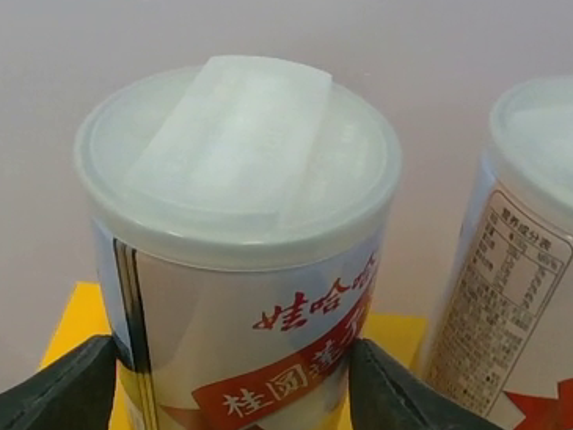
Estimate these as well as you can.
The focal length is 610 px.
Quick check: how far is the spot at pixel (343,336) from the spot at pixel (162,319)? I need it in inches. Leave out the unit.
1.5
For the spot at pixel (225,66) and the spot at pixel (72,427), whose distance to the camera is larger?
spot at pixel (225,66)
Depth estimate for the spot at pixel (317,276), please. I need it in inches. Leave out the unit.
4.3
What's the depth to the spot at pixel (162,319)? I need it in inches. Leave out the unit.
4.5
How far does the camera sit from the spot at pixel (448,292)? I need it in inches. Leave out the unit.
6.2
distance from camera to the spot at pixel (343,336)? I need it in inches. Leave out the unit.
5.1
